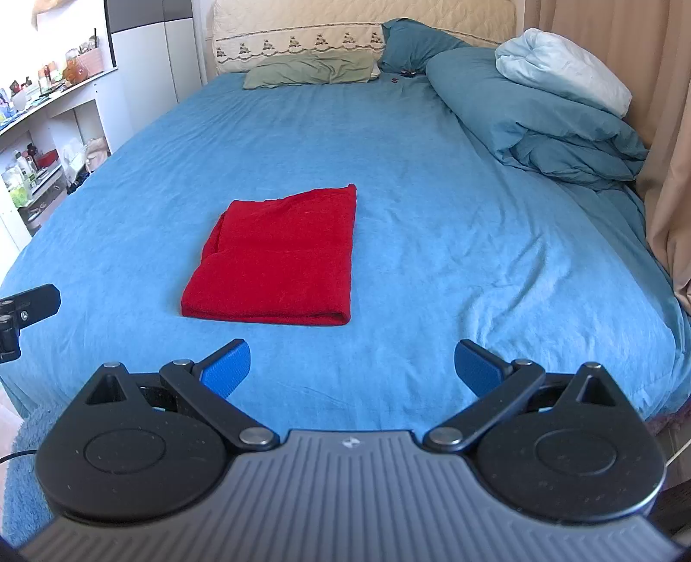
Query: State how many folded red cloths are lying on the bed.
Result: One
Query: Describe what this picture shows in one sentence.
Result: A gripper camera looks over a bed with a blue sheet, where a folded red cloth lies in front of pillows and bundled bedding, with a cluttered white desk to the left and a tan curtain to the right.
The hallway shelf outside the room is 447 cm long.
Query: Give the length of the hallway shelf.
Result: 447 cm
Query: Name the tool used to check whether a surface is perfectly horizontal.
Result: A spirit level
Query: So how far away from us is the red garment at pixel column 277, row 260 in this picture? Measure in cm. A rough figure will do. Leave out the unit.
Result: 46
